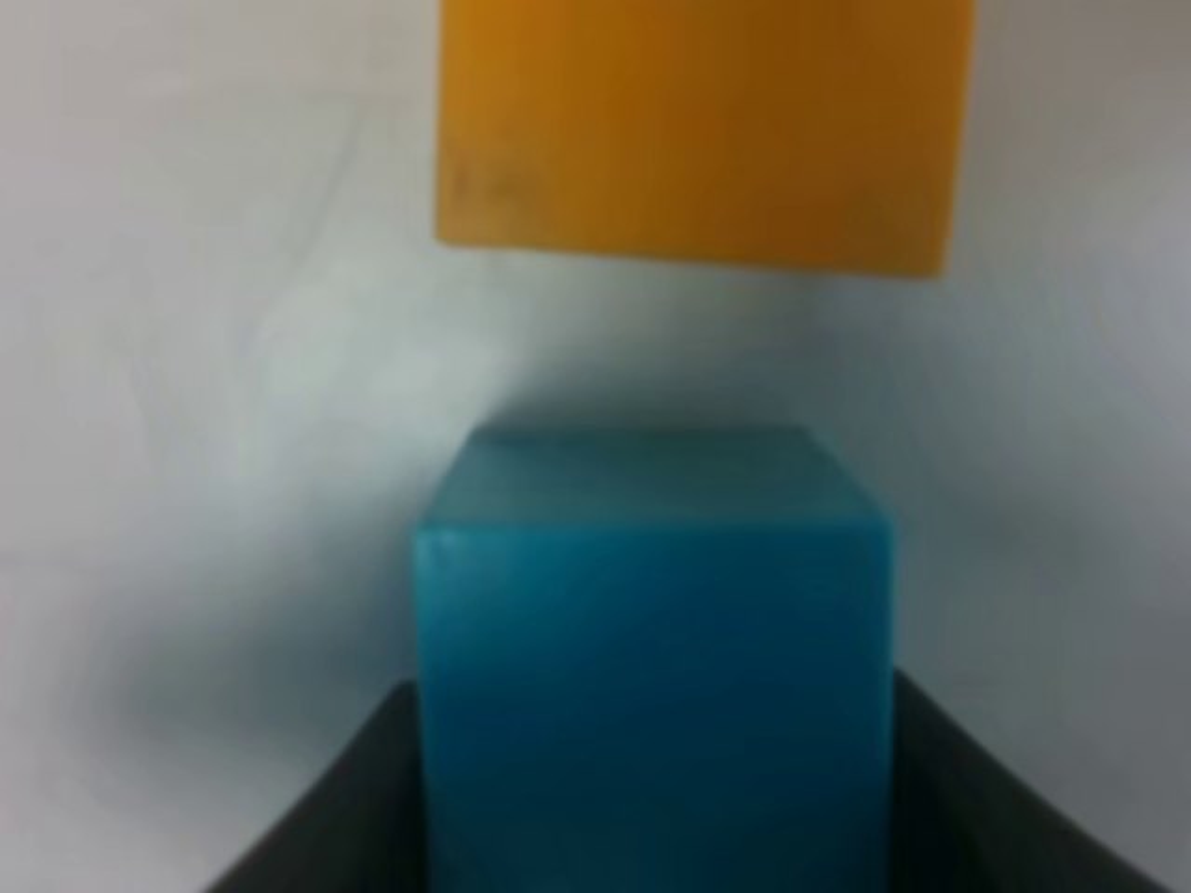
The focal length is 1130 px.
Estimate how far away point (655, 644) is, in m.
0.095
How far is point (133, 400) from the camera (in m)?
0.122
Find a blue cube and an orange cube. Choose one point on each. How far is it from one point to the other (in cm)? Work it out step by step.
Blue cube: at (652, 635), depth ≈ 9.4 cm
Orange cube: at (706, 131), depth ≈ 9.7 cm
Offset across the image ≈ 4.3 cm
Depth offset = 9.7 - 9.4 = 0.3 cm
Total distance = √(offset across the image² + depth offset²) = √(4.3² + 0.3²) = 4.3 cm
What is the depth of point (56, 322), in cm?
12.1
